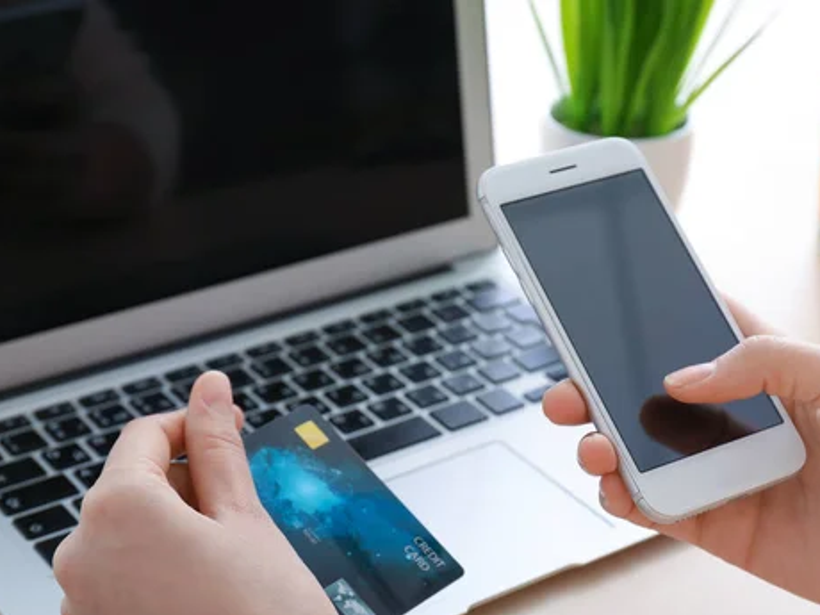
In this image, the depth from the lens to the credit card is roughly 72.1 centimetres.
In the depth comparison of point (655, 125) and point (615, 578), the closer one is point (615, 578).
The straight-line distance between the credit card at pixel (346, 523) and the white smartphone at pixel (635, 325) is 12.5 centimetres.
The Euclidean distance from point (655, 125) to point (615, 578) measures 30.3 centimetres.
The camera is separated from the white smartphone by 73.0 centimetres.
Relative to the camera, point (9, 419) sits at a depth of 80.1 centimetres.
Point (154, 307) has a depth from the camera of 84.2 centimetres.
